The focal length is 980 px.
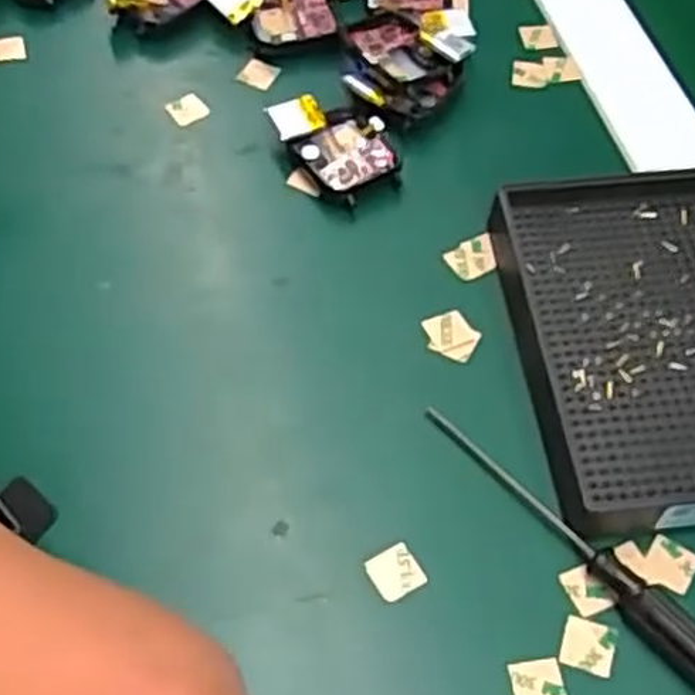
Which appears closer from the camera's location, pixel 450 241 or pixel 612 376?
pixel 612 376

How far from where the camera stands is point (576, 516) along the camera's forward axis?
1.049 ft

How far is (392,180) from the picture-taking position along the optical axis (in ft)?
1.321

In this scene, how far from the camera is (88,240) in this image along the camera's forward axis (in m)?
0.386

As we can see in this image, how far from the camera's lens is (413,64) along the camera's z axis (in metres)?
0.436

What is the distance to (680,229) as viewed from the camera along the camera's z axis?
38.0 cm

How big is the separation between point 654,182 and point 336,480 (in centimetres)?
17.3

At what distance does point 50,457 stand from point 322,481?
0.094 m

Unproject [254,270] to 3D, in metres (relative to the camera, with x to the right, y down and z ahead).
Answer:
(-0.037, -0.030, 0.383)

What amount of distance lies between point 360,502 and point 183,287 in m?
0.112

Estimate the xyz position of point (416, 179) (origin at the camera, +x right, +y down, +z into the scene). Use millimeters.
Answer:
(29, -71, 412)

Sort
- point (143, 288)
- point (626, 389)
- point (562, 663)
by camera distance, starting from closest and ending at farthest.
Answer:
point (562, 663)
point (626, 389)
point (143, 288)

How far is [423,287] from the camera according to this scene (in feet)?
1.249

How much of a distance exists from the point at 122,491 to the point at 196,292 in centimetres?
8.5

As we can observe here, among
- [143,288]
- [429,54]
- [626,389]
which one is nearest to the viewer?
[626,389]

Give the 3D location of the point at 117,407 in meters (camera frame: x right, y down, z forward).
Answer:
(-0.082, 0.021, 0.347)

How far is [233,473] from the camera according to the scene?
1.099 feet

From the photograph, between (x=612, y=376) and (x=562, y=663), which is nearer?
(x=562, y=663)

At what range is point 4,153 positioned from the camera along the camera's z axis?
410mm

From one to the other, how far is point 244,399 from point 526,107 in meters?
0.194

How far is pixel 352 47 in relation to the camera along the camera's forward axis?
425mm

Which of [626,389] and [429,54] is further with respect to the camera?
[429,54]

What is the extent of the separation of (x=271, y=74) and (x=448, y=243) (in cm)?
12.2
